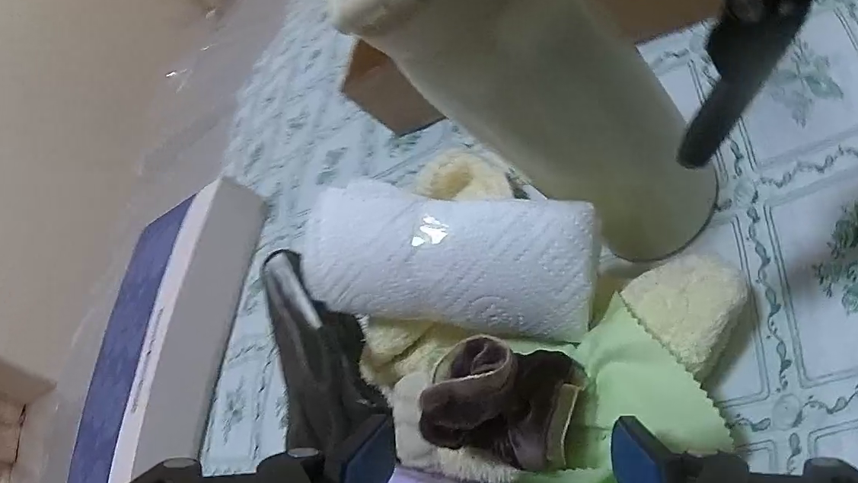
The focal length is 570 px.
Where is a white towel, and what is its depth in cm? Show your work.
Position in the image: (505, 269)
Edge pixels: (443, 321), (455, 201)
Apparent size = √((455 − 443)² + (321 − 201)²) = 121 px
Actual size ≈ 4.7 cm
Depth = focal length × actual size ÷ apparent size = 570 × 4.7 ÷ 121 = 22.1 cm
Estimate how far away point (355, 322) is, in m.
0.246
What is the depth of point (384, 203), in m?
0.220
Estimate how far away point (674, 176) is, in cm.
21.7
